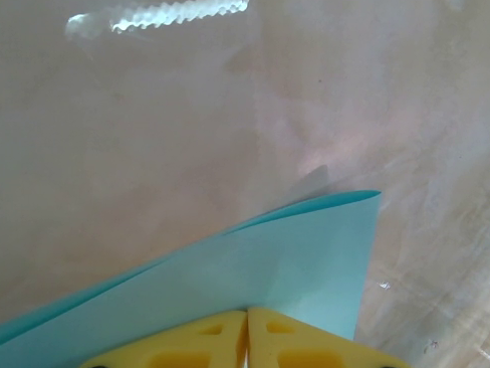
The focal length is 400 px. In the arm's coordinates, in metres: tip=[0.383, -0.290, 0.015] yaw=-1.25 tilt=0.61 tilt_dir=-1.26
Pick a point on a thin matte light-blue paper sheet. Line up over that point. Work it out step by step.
Thin matte light-blue paper sheet: pixel (296, 260)
Spot straight below the gripper: (242, 325)
Offset right in the picture: about 0.014 m
Offset up in the picture: about 0.014 m
Picture right, in the arm's axes = (cos(yaw), sin(yaw)) = (cos(-1.25), sin(-1.25)) = (0.315, -0.949)
Picture up, in the arm's axes = (-sin(yaw), cos(yaw)) = (0.949, 0.315)
Move = offset right * picture right + offset up * picture up = 0.014 * (0.315, -0.949) + 0.014 * (0.949, 0.315) = (0.018, -0.009) m
Goal = tip + move = (0.383, -0.290) + (0.018, -0.009) = (0.401, -0.299) m
Distance to move = sqrt(0.018^2 + (-0.009)^2) = 0.02012 m
Lined up before the move (within 0.02 m)? 0.02012 >= 0.02, so no
